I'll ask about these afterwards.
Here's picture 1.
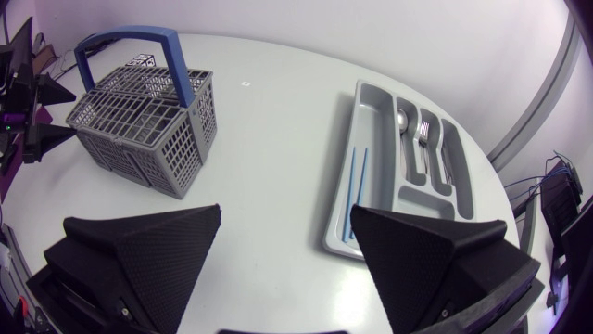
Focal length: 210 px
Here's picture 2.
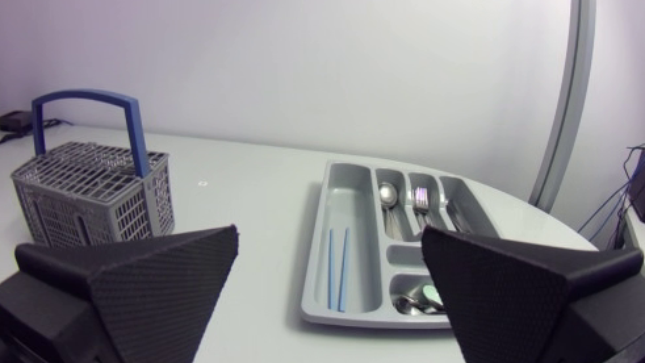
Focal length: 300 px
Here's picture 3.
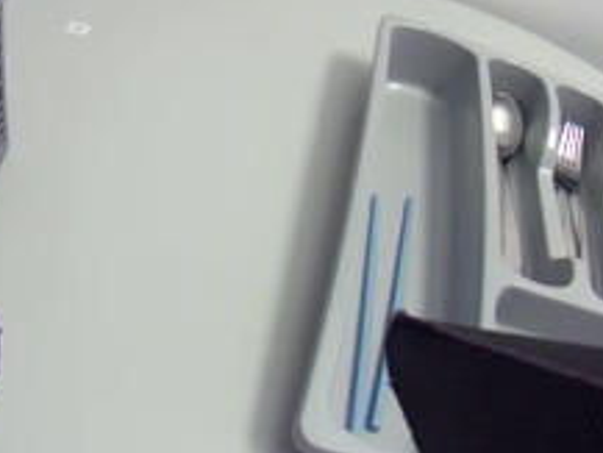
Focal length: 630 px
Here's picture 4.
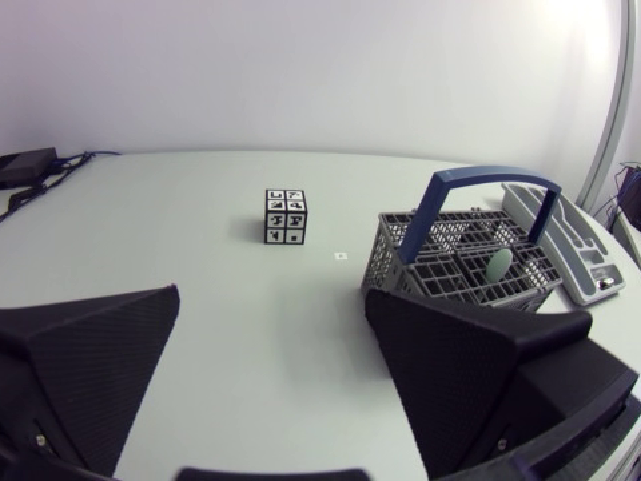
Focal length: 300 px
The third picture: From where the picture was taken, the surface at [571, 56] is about 68.1 cm away.
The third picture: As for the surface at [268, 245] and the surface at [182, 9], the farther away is the surface at [182, 9].
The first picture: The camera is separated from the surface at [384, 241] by 7.0 cm.
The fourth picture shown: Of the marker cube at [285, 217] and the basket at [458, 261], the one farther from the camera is the marker cube.
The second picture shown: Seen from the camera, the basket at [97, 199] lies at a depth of 23.7 cm.
